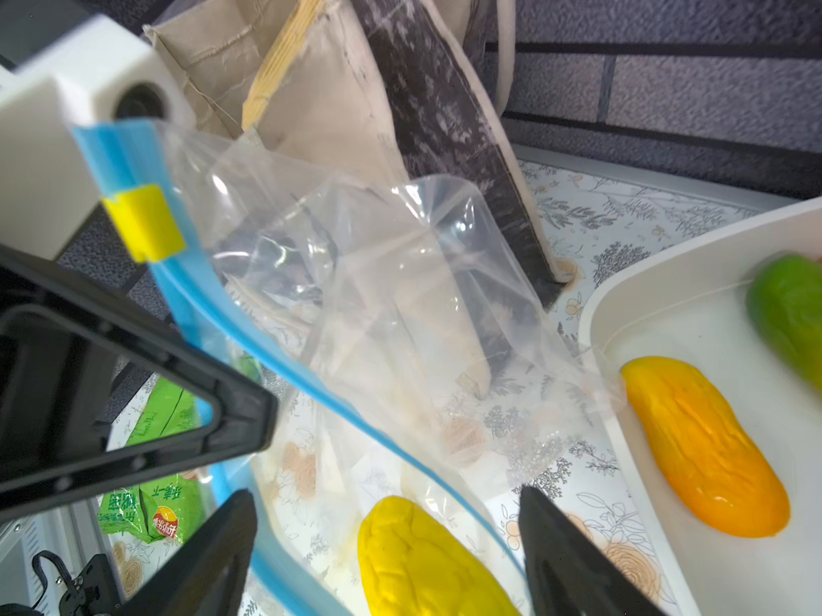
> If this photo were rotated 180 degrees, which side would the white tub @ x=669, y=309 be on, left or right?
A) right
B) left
B
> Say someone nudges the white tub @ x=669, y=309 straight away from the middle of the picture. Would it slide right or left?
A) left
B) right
B
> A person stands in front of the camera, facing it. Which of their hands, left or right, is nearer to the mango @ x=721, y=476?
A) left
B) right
A
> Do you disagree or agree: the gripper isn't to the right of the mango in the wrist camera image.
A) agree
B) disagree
A
